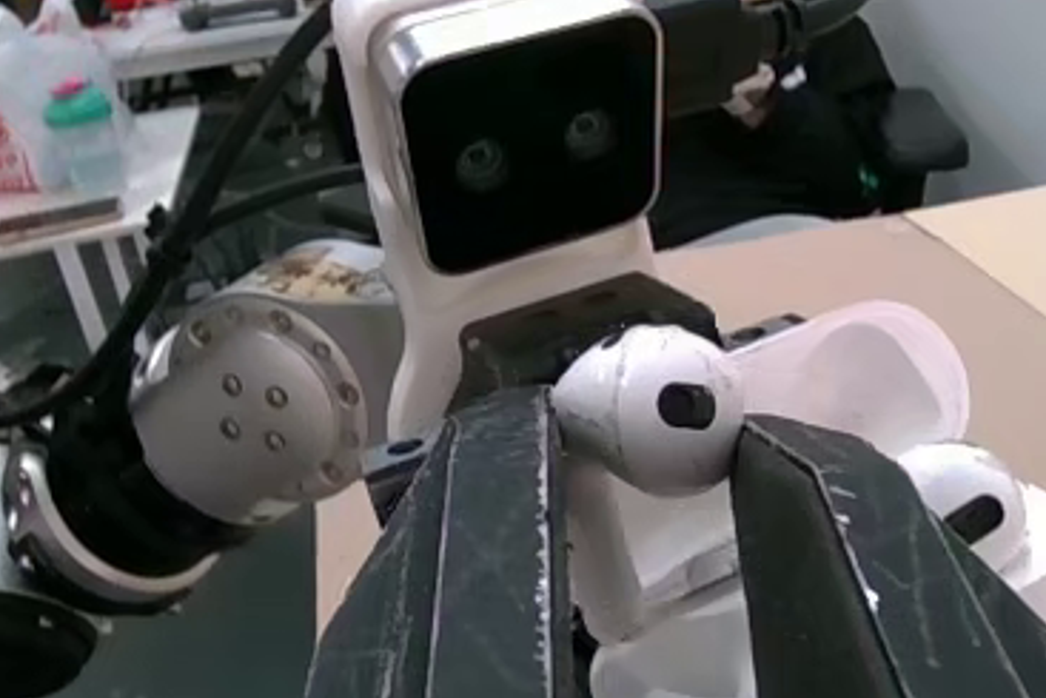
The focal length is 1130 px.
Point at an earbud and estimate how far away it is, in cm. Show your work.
Position in the image: (651, 400)
Opposite edges: (615, 472), (699, 336)
Size in pixels = √((699 − 615)² + (472 − 336)²) = 160 px
Real size ≈ 1.4 cm
Depth = focal length × real size / size in pixels = 1130 × 1.4 / 160 = 9.9 cm
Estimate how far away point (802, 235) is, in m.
0.746
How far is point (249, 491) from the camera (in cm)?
28.9
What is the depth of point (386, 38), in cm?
16.6
